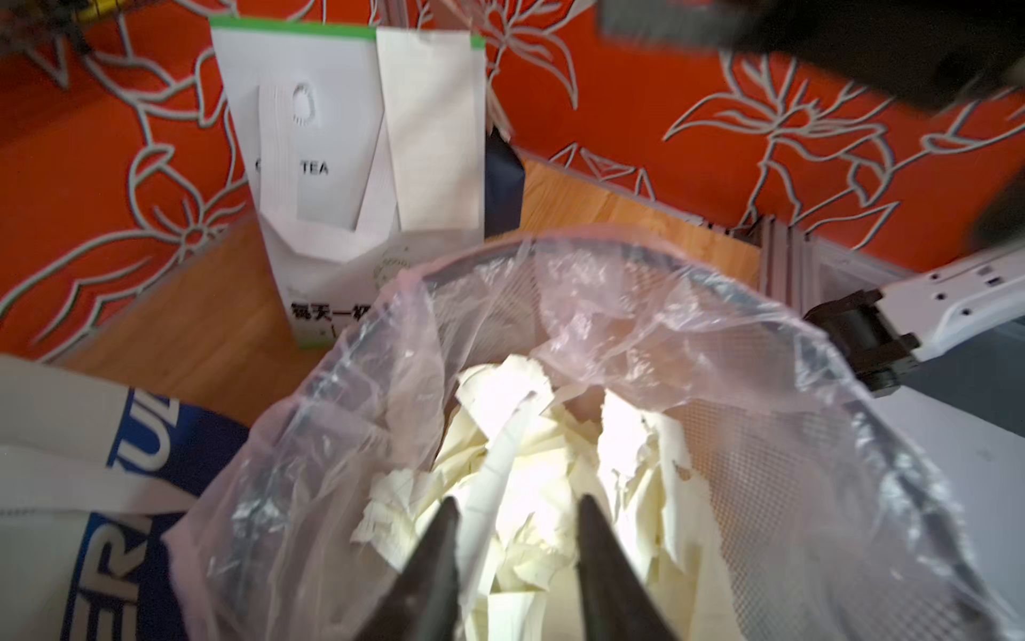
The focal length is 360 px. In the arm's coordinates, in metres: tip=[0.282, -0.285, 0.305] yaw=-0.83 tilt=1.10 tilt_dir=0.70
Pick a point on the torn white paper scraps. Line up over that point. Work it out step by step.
Torn white paper scraps: at (533, 444)
Going straight down, the gripper lands at: (501, 554)
Error right in the picture ≈ 0.018 m
Error up in the picture ≈ 0.052 m
Picture right, in the arm's axes = (cos(yaw), sin(yaw)) = (cos(-0.83), sin(-0.83)) = (0.675, -0.738)
Picture up, in the arm's axes = (-sin(yaw), cos(yaw)) = (0.738, 0.675)
Move = error right × picture right + error up × picture up = 0.018 × (0.675, -0.738) + 0.052 × (0.738, 0.675) = (0.051, 0.022) m
Target = tip + move = (0.282, -0.285) + (0.051, 0.022) = (0.333, -0.263) m
Length of the move = √(0.051² + 0.022²) = 0.056 m
Lined up before moving (within 0.02 m)? 0.056 ≥ 0.02, so no
